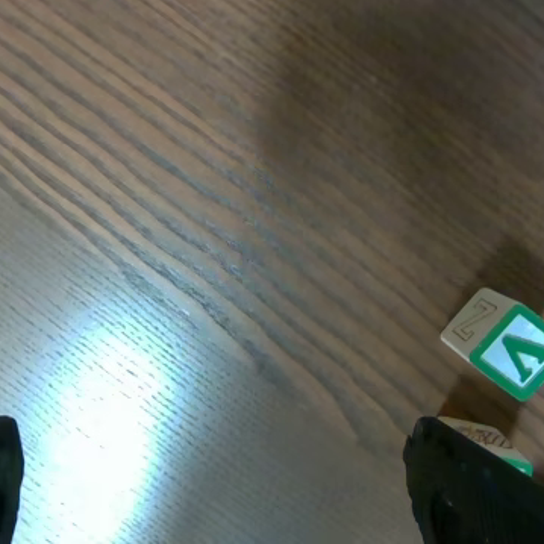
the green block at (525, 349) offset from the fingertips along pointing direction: 89 mm
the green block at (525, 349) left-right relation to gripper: right
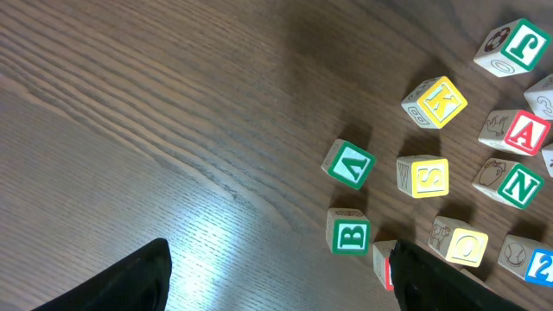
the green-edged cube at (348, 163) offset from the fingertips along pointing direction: 127 mm
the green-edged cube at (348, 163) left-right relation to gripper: right
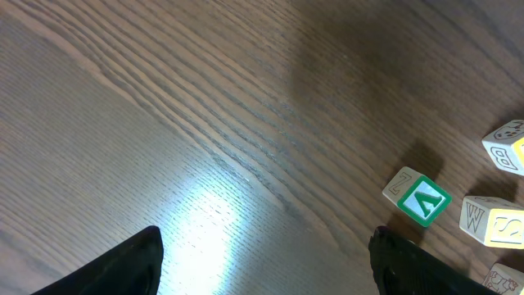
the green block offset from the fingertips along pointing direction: 89 mm
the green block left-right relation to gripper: right
